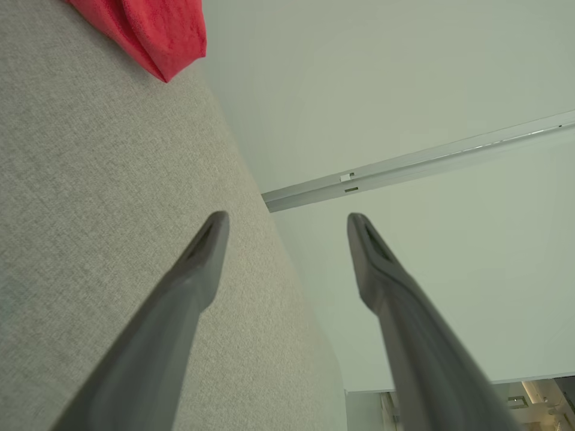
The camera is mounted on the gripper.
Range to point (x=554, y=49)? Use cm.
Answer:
Approximately 52.9 cm.
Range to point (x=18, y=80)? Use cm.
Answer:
Approximately 13.6 cm.
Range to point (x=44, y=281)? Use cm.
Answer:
Approximately 13.4 cm.
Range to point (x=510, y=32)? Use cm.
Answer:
Approximately 52.5 cm.
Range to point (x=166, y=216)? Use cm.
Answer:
Approximately 22.1 cm.
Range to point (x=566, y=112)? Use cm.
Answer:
Approximately 59.5 cm.
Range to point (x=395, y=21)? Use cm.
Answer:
Approximately 54.5 cm.
